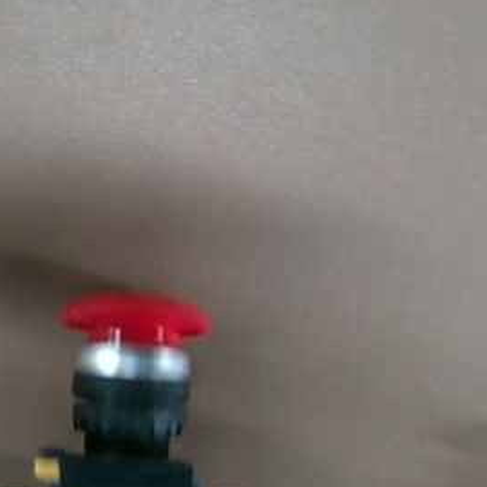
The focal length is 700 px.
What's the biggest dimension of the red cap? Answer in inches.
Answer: Somewhere around 1.5in.
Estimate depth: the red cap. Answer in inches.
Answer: That's 6.4in.
